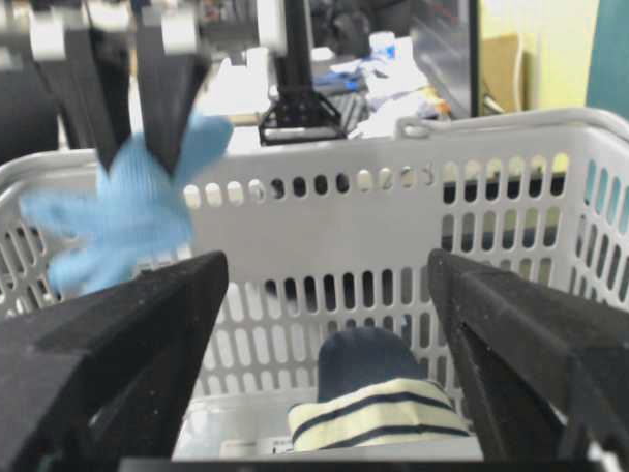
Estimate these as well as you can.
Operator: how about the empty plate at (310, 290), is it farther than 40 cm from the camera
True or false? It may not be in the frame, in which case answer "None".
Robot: None
Operator: What's the camera depth reading for pixel (446, 271)?
Robot: approx. 14 cm
Operator: Estimate the distance between the camera and the cloth at (126, 222). It may not be in the frame, in which case answer "None".
Robot: approx. 28 cm
